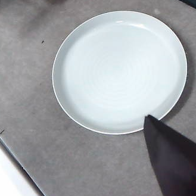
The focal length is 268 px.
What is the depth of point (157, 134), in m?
0.10
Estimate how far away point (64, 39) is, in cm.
44.4
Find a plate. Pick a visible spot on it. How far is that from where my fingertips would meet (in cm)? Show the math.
Where the fingertips would meet: pixel (71, 124), depth ~ 12.3 cm
Plate: pixel (119, 71), depth ~ 38.4 cm
Forward = object depth - fingertip depth = 38.4 - 12.3 = 26.1 cm
Right of the fingertips ~ 7.1 cm
Down from the fingertips ~ -1.3 cm
Total distance = sqrt(forward**2 + right**2 + down**2) = sqrt(26.1**2 + 7.1**2 + (-1.3)**2) = 27.1 cm
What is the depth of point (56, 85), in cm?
39.6
